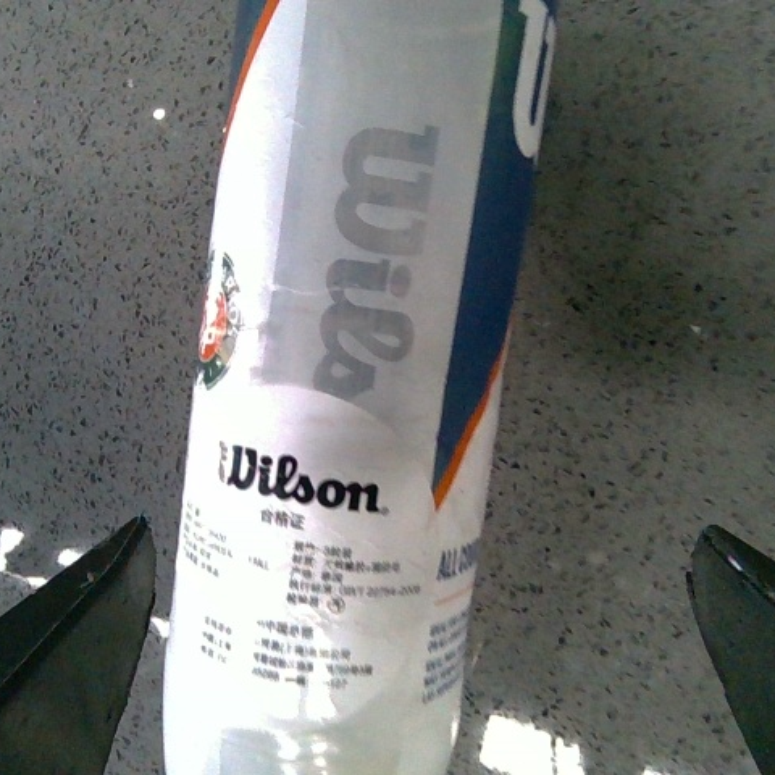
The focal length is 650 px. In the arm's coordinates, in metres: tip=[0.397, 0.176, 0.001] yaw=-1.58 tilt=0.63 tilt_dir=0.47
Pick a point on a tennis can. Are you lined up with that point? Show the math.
Tennis can: at (357, 323)
Where the gripper would land if it went straight down: (443, 512)
Error right in the picture ~ -0.014 m
Error up in the picture ~ 0.036 m
Picture right, in the arm's axes = (cos(yaw), sin(yaw)) = (cos(-1.58), sin(-1.58)) = (-0.009, -1.000)
Picture up, in the arm's axes = (-sin(yaw), cos(yaw)) = (1.000, -0.009)
Move = error right * picture right + error up * picture up = -0.014 * (-0.009, -1.000) + 0.036 * (1.000, -0.009) = (0.036, 0.014) m
New position = tip + move = (0.397, 0.176) + (0.036, 0.014) = (0.433, 0.190) m
Length of the move = sqrt(0.036**2 + 0.014**2) = 0.039 m
Lined up (within 0.02 m)? 0.039 >= 0.02, so no
